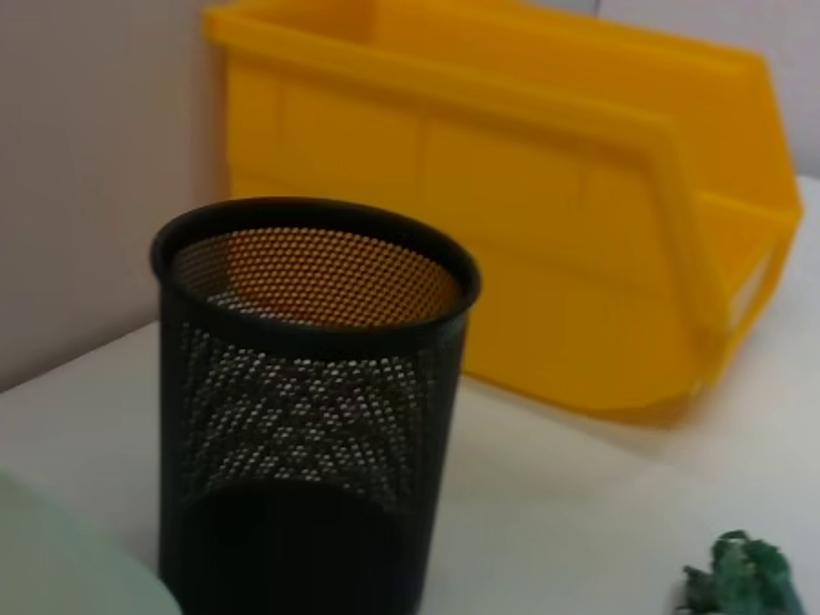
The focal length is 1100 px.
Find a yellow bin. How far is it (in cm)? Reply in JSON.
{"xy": [606, 162], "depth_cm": 36.9}
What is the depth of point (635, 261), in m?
0.381
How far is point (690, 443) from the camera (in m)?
0.421
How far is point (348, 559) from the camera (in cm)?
28.8
